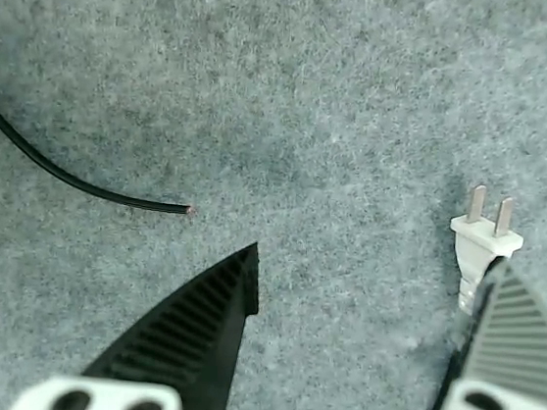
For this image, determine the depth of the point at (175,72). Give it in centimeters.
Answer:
It's roughly 17.3 cm from the lens.
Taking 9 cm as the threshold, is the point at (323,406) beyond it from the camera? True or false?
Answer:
true
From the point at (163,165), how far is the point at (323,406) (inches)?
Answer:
I get 5.3 in.
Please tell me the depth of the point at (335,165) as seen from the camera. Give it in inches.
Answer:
6.9 in.
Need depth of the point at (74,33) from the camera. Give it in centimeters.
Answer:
Maybe 17.3 cm.
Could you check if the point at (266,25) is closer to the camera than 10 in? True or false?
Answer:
true
